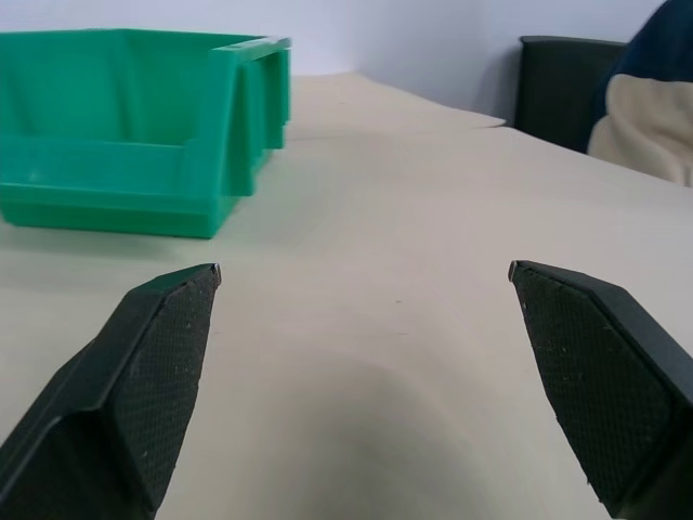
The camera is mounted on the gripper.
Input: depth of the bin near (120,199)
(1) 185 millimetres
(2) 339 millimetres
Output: (1) 185 millimetres
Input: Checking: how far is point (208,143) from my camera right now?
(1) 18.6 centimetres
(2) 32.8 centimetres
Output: (1) 18.6 centimetres
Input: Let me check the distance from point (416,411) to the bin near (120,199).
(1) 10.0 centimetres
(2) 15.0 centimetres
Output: (2) 15.0 centimetres
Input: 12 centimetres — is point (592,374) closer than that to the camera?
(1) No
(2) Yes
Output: (2) Yes
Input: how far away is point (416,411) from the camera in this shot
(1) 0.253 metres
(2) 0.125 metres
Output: (2) 0.125 metres
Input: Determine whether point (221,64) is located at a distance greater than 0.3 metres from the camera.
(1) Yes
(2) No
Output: (2) No
